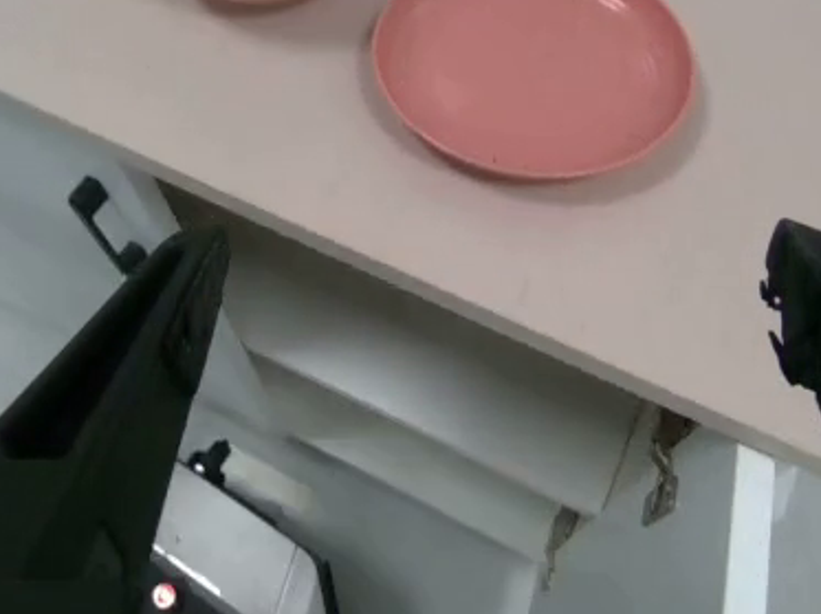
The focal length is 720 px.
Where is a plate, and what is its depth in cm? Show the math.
Position in the image: (533, 51)
Opposite edges: (375, 63), (692, 63)
Size in pixels = 692 − 375 = 317 px
Physical size ≈ 16.7 cm
Distance = focal length × physical size ÷ size in pixels = 720 × 16.7 ÷ 317 = 37.9 cm
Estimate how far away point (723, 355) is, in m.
0.320
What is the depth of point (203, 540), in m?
0.835
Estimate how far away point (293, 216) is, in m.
0.355
